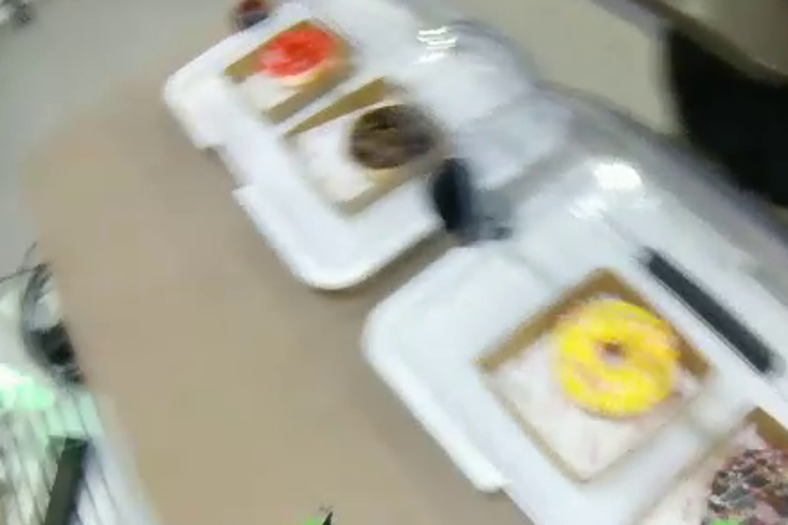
Prompt: Which direction, right or left, would a camera pan that heads away from the yellow donut seen at [617, 353]?
Response: Left

Prompt: Turn the photo upside down with a half-turn. Is the yellow donut seen at [617, 353] then to the left or right of the chocolate donut seen at [394, 135]?
Response: Left

